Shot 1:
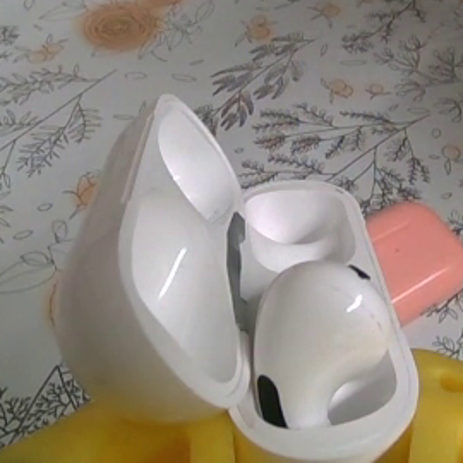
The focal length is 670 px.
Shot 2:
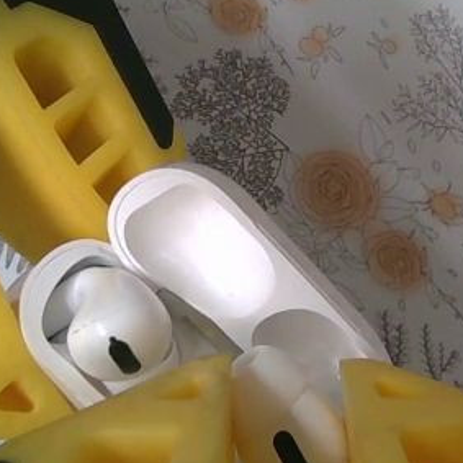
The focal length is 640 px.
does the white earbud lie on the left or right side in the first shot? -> right
